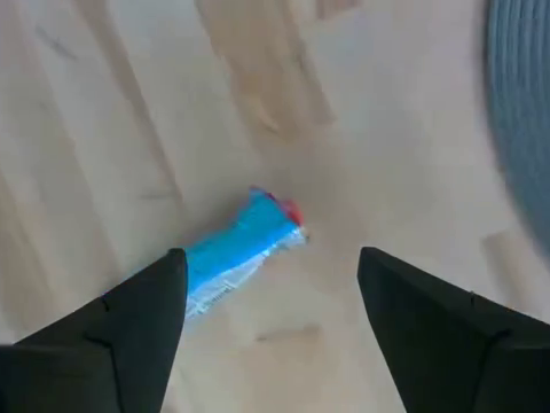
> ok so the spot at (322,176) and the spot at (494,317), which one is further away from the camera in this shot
the spot at (322,176)
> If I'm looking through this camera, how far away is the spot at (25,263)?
20.7 cm
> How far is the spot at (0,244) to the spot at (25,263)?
1.9 cm
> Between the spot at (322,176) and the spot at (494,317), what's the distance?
13.3 cm
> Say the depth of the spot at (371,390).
19.9 cm
